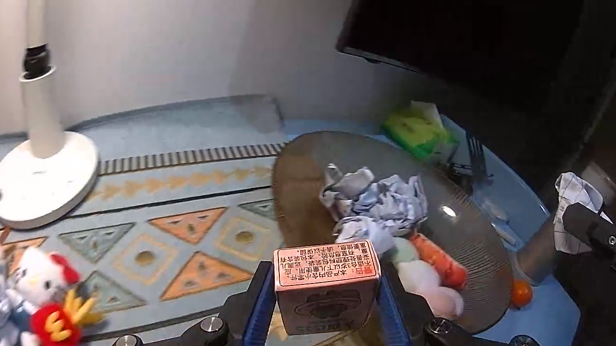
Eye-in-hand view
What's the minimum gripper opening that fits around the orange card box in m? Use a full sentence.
The physical width of the orange card box comes out to 0.039 m.
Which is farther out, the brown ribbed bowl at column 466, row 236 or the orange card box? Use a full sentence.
Of the brown ribbed bowl at column 466, row 236 and the orange card box, the camera is farther from the brown ribbed bowl.
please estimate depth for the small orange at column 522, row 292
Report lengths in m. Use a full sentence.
The small orange at column 522, row 292 sits 0.307 m from the camera.
